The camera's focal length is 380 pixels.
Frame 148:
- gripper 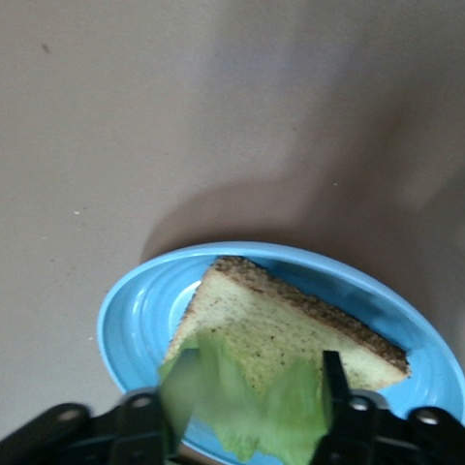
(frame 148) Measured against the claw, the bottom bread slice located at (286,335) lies right.
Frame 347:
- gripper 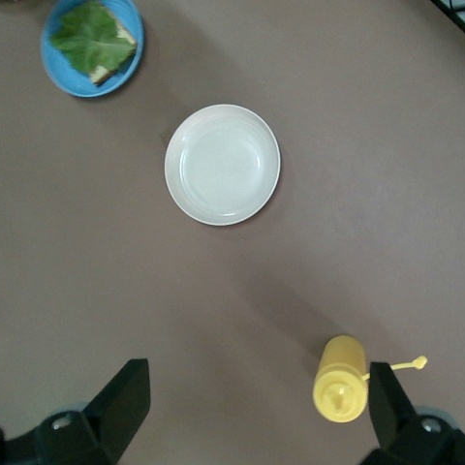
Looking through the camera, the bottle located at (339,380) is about 43.5 centimeters away.
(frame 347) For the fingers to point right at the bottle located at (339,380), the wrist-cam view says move down.
